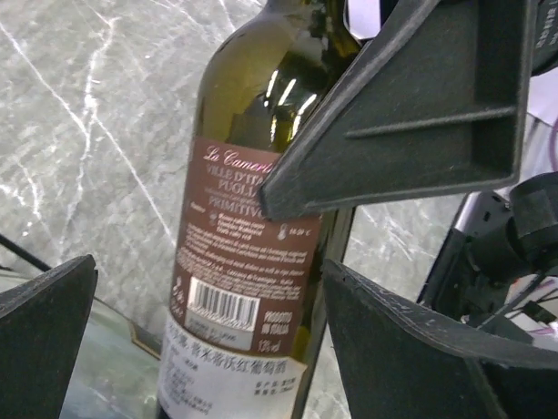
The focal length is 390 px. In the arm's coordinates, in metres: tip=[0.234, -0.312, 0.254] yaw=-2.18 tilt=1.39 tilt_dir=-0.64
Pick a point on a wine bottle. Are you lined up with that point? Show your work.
Wine bottle: at (248, 318)
Where the gripper would land, going straight down: (207, 267)
Gap right in the picture ~ 0.018 m
Gap up in the picture ~ -0.017 m
Picture right, in the arm's axes = (cos(yaw), sin(yaw)) = (cos(-2.18), sin(-2.18)) = (-0.572, -0.820)
Picture up, in the arm's axes = (-sin(yaw), cos(yaw)) = (0.820, -0.572)
Move = gap right * picture right + gap up * picture up = 0.018 * (-0.572, -0.820) + (-0.017) * (0.820, -0.572) = (-0.024, -0.005) m
Goal = tip + move = (0.234, -0.312) + (-0.024, -0.005) = (0.210, -0.317) m
Distance to move = sqrt((-0.024)**2 + (-0.005)**2) = 0.025 m
Lined up (within 0.02 m)? 0.025 >= 0.02, so no
